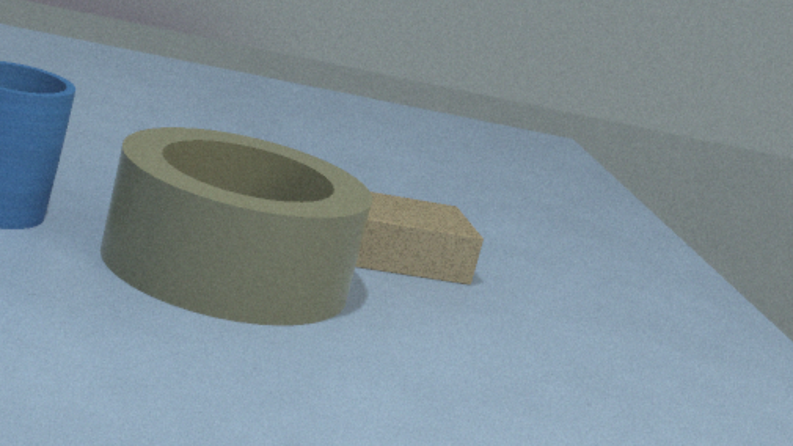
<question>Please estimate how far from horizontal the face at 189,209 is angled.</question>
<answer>90°</answer>
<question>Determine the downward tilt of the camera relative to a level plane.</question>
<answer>17°</answer>
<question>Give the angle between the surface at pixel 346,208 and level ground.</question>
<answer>2°</answer>
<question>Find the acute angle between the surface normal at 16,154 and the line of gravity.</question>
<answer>88°</answer>
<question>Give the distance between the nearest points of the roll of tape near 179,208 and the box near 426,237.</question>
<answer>0.02m</answer>
